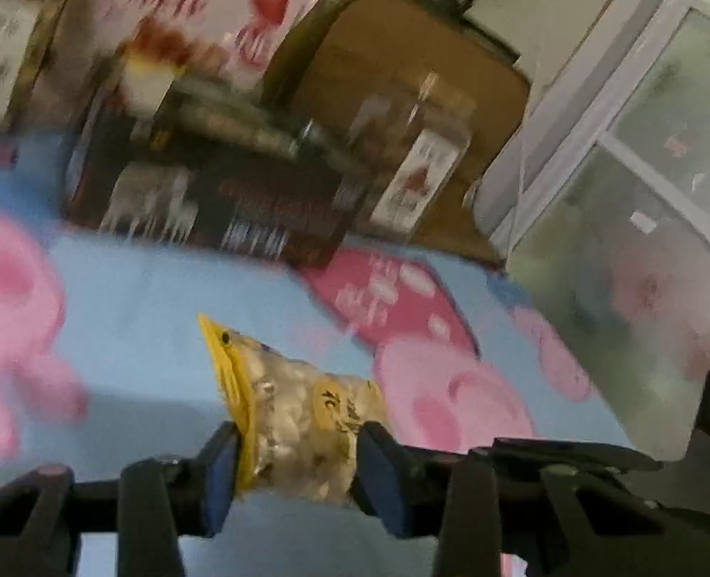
What's the range from the camera to the blue cartoon-pig sheet at (127, 307)? [cm]
25.9

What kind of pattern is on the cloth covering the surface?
Pink cartoon characters on light blue

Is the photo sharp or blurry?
Rather blurry, especially the background

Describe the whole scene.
A black gripper is at the bottom of the view, with a small clear and yellow food packet between its jaws. Beneath is a light blue cloth printed with pink cartoon figures. Behind it are a dark box, a clear container with a white label and other packages, with a white-framed window or glass door on the right.

